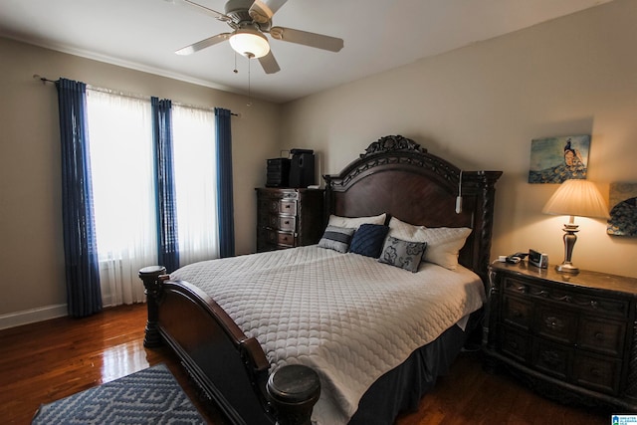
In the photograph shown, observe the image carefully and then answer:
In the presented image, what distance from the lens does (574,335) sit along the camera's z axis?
1862 mm

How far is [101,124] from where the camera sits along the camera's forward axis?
3137mm

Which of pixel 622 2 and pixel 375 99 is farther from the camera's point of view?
pixel 375 99

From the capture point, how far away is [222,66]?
130 inches

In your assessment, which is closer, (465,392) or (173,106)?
(465,392)

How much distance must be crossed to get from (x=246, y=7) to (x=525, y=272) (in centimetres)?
248

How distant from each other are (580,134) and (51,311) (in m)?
5.00

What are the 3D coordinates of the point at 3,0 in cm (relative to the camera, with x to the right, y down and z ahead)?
(-228, -154, 214)

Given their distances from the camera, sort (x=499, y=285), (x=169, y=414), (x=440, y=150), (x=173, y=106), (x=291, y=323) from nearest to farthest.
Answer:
(x=291, y=323), (x=169, y=414), (x=499, y=285), (x=440, y=150), (x=173, y=106)

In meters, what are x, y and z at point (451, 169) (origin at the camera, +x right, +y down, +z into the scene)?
(1.21, -0.39, 2.69)

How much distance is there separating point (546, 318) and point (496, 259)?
70 cm

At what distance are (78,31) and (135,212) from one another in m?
1.77

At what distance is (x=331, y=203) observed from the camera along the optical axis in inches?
150

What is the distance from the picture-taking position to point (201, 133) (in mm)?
3855

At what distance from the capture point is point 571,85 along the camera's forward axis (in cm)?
219

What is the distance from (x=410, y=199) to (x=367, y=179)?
59cm

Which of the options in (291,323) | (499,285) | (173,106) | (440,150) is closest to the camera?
(291,323)

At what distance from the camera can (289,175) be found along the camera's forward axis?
4184 mm

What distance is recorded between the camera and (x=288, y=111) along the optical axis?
15.3 feet

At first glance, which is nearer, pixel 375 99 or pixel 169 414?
pixel 169 414

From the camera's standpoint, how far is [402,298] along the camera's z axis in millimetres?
1854

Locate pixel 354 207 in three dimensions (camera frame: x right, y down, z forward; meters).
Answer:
(0.44, -0.06, 3.54)

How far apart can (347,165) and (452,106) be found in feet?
4.39
